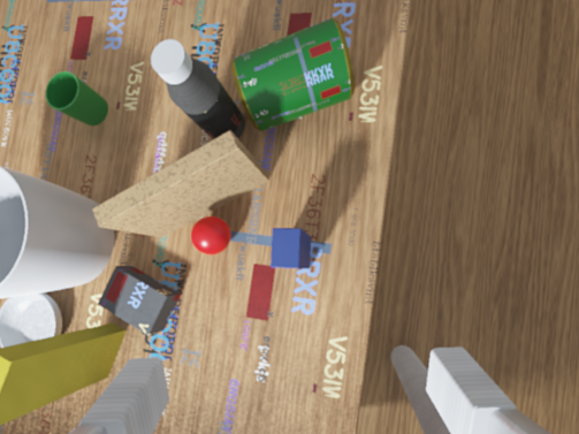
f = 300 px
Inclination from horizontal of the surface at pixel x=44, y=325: 0 deg
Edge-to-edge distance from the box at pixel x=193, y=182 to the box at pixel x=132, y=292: 4.9 centimeters
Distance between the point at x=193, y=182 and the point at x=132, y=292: 15.6 centimeters
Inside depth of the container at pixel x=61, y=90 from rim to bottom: 4.2 centimeters
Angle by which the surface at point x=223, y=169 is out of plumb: 0 deg
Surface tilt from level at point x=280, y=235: 0 deg
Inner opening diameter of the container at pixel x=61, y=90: 4.3 centimeters
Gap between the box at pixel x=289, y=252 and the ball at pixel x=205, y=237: 6.2 centimeters
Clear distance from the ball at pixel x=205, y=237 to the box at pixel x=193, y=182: 1.2 centimeters
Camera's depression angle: 75 deg
